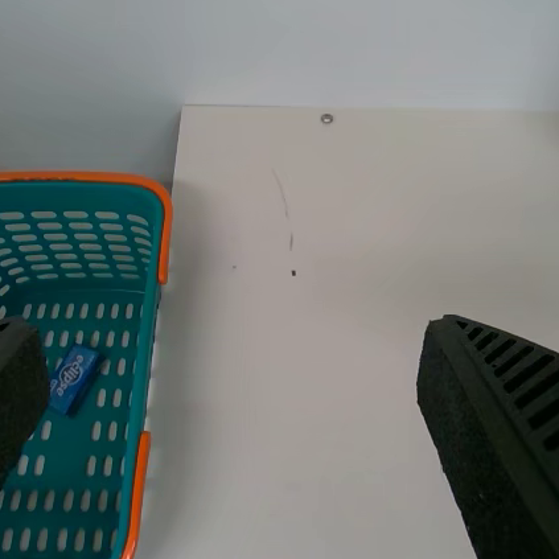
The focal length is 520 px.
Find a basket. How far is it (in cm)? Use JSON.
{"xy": [62, 250], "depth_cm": 59.0}
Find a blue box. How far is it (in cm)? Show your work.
Location: (74, 375)
Endpoints: (53, 407), (89, 348)
Size in the image = sqrt((89 - 53)^2 + (407 - 348)^2) = 69 px
True size: about 7.3 cm
Distance from the camera = focal length * true size / size in the image = 520 * 7.3 / 69 = 55.0 cm
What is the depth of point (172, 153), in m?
0.66
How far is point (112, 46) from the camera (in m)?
0.52
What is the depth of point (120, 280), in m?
0.63
